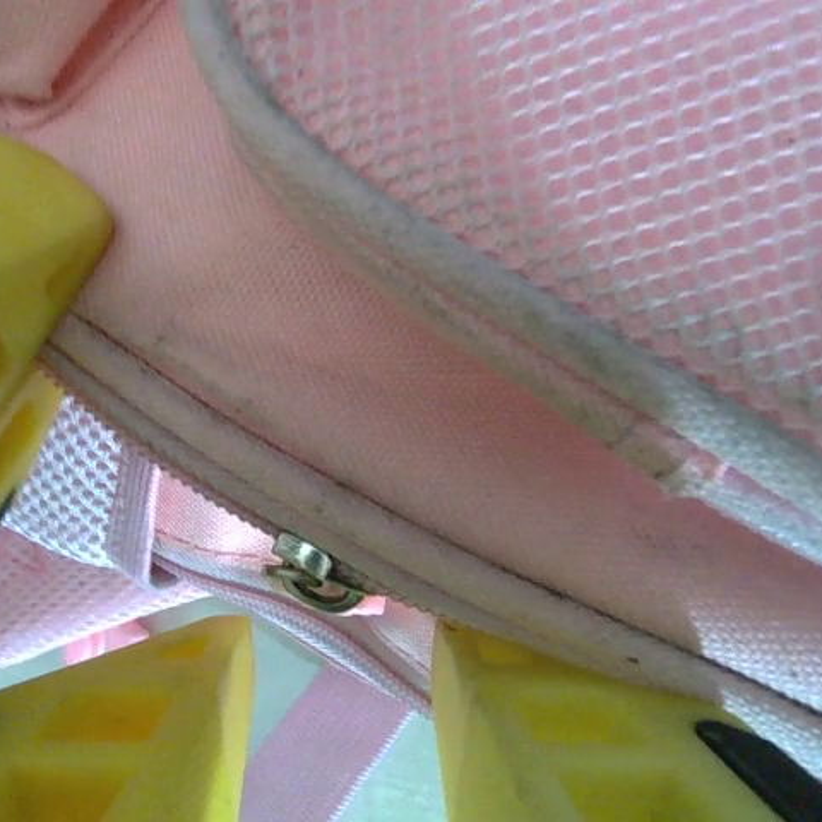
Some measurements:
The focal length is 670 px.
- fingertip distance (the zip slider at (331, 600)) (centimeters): 0.7
